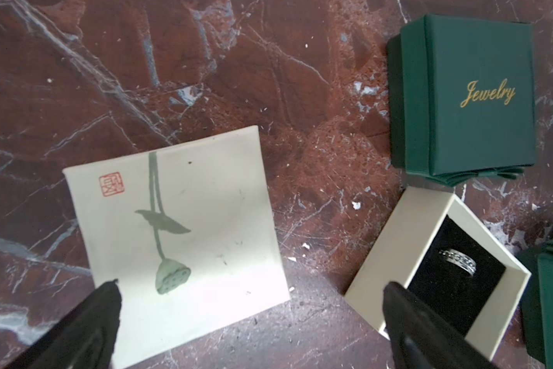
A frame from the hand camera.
Query: For alignment with the lid, is a rightward move of the end effector required?
Result: no
Query: How deep is the lid relative to the fingertips, in the gripper's pointing direction? No need to be exact. Don't use digits.
Result: twenty-nine millimetres
